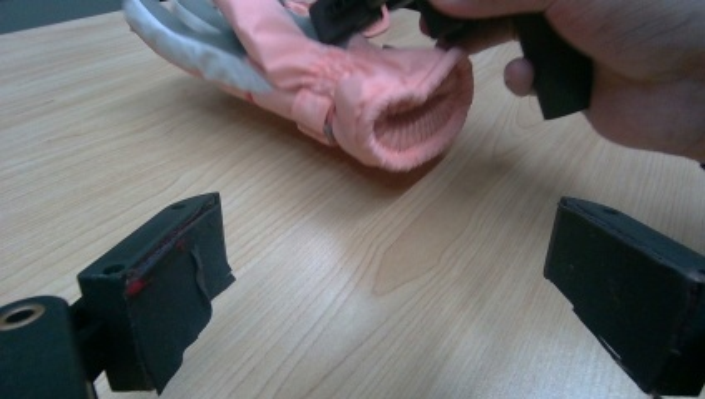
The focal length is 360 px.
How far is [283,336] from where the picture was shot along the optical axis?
0.445 feet

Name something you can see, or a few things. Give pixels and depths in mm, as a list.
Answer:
- cuff (416, 125): 184 mm

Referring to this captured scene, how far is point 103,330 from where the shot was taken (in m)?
0.06

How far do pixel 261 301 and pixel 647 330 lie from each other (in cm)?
12.3

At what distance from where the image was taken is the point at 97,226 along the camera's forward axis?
0.572ft

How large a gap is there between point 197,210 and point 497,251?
0.14 meters

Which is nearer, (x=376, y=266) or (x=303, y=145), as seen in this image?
(x=376, y=266)

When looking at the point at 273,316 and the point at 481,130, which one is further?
the point at 481,130

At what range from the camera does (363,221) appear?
7.11 inches

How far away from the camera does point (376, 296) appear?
0.490 feet

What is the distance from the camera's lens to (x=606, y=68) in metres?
0.14

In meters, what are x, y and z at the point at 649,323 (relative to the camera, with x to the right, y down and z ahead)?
(0.055, 0.023, 0.067)

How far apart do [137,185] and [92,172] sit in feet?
0.11

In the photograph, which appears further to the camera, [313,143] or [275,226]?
[313,143]

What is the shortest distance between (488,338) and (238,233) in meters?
0.12

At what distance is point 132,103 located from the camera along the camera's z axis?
0.870 feet

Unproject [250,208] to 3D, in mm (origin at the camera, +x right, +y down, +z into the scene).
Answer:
(-53, 4, 186)

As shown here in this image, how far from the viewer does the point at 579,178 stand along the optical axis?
21.0cm
